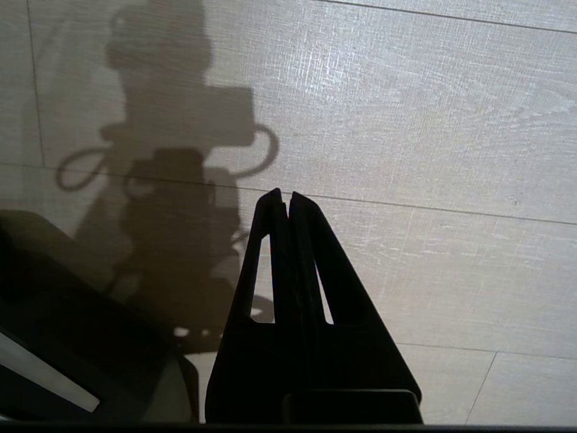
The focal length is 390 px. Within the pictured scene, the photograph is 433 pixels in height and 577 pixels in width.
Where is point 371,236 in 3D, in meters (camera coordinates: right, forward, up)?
(0.100, 0.483, -0.024)

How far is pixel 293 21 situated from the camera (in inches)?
15.10

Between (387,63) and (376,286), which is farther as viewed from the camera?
(376,286)

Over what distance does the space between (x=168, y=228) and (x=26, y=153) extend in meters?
0.178

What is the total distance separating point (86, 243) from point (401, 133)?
394mm

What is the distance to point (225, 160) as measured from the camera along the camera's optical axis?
1.417ft

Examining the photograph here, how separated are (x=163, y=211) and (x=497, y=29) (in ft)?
1.323

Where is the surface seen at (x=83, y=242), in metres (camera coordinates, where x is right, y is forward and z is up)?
(-0.252, 0.457, -0.031)

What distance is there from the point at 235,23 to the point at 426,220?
0.310 metres

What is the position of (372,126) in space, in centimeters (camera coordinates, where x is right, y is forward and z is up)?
(9.1, 43.0, 9.8)

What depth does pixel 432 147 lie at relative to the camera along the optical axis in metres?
0.445

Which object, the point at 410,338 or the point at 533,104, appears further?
the point at 410,338

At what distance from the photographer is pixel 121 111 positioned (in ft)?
1.320

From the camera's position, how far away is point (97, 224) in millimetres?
450

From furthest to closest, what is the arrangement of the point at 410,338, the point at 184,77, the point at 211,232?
1. the point at 410,338
2. the point at 211,232
3. the point at 184,77

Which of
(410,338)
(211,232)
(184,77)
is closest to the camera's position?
(184,77)

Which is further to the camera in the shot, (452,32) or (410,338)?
(410,338)

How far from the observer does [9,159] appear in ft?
1.351

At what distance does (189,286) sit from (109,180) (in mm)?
165

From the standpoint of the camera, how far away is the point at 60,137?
40.7 cm

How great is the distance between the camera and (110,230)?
454 millimetres

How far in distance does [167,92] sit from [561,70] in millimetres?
411

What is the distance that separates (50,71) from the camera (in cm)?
38.1
